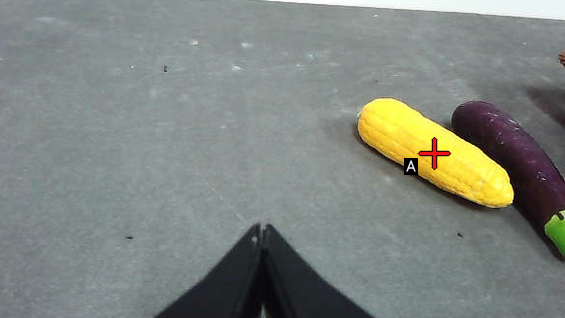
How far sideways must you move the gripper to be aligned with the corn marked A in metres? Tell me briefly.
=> It's 0.13 m right.
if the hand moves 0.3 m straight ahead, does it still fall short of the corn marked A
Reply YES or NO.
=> NO
